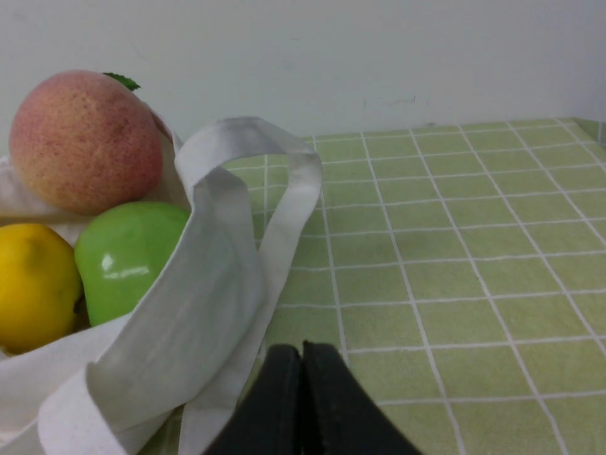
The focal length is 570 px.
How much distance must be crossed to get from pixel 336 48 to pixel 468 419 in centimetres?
35.7

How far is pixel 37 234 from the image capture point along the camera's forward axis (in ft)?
0.949

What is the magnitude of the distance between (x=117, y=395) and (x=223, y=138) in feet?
0.432

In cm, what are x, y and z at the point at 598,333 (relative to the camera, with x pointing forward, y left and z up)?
(33.9, -17.1, -6.2)

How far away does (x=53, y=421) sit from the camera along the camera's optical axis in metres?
0.212

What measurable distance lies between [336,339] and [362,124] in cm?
29.3

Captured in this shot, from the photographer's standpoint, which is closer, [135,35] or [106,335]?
[106,335]

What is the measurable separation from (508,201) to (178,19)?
1.049ft

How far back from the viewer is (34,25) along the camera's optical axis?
0.498 metres

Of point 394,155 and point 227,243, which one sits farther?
point 394,155

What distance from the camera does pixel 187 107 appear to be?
55.4 centimetres

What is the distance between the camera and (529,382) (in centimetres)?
31.1

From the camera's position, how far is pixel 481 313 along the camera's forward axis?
35.7 cm

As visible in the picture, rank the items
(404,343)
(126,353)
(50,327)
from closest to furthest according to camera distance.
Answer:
(126,353), (50,327), (404,343)

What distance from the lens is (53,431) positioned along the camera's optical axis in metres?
0.210

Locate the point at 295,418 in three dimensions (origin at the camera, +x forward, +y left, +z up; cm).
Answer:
(8.9, 0.1, -3.0)

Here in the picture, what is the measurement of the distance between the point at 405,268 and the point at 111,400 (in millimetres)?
223

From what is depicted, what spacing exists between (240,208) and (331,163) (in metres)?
0.194

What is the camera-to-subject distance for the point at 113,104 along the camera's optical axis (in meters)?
0.290

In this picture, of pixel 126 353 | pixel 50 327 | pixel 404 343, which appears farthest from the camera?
pixel 404 343

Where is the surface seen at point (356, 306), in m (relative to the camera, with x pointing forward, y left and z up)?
(0.368, -0.035, -0.051)

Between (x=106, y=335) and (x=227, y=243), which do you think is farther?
(x=227, y=243)

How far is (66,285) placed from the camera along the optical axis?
0.290m
